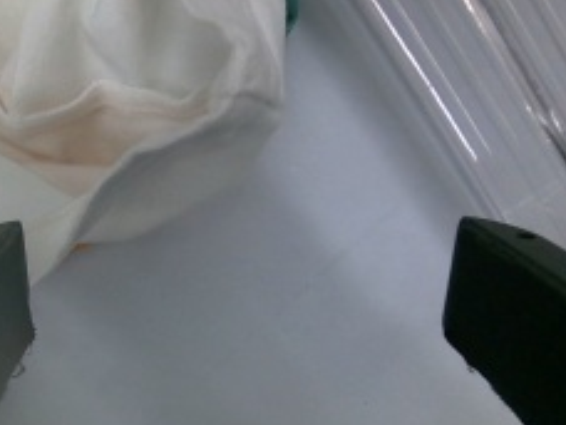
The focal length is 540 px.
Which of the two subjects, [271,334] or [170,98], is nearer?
[170,98]

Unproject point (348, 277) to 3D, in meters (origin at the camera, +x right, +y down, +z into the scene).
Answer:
(0.025, 0.026, 0.225)

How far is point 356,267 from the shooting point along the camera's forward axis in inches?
8.82

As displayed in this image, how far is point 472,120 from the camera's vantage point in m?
0.215

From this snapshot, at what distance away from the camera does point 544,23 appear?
0.686 ft

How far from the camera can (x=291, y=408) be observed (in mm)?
236

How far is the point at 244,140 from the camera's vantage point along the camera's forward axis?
0.145 metres

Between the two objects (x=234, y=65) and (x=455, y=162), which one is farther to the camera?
(x=455, y=162)

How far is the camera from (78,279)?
0.698 feet

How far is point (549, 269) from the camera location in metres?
0.085

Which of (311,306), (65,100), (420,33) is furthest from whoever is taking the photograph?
(311,306)

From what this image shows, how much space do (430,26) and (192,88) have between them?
96mm

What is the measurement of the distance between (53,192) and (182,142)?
72 millimetres

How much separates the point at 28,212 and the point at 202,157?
55 mm

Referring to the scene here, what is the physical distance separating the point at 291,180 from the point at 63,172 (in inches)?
3.46

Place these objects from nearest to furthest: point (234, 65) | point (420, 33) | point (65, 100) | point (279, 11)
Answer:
1. point (234, 65)
2. point (279, 11)
3. point (65, 100)
4. point (420, 33)

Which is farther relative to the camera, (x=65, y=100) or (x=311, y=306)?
(x=311, y=306)

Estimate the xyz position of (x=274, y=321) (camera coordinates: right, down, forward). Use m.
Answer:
(-0.004, 0.045, 0.226)

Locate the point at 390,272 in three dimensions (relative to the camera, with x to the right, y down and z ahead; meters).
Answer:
(0.042, 0.024, 0.226)

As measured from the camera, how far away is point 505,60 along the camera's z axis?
21.1 centimetres

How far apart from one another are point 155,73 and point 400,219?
0.113m

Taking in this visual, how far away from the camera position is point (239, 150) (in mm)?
149

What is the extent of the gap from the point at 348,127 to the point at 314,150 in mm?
15
